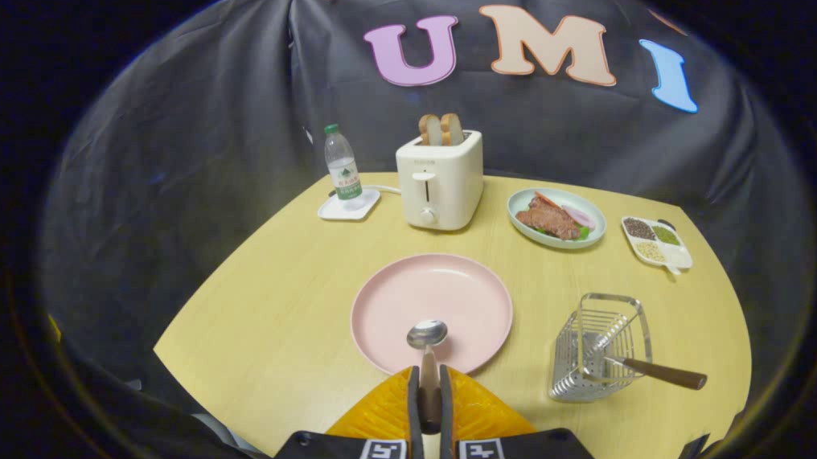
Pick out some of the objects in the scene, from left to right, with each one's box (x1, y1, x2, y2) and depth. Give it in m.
1. plastic water bottle: [325, 124, 366, 211]; 0.481 m
2. pink plate: [351, 254, 513, 374]; 0.348 m
3. white toaster: [396, 129, 483, 230]; 0.409 m
4. bread slice: [419, 114, 442, 145]; 0.426 m
5. bread slice: [440, 113, 464, 145]; 0.424 m
6. light green plate: [507, 188, 606, 249]; 0.525 m
7. cooked meat: [515, 197, 581, 240]; 0.445 m

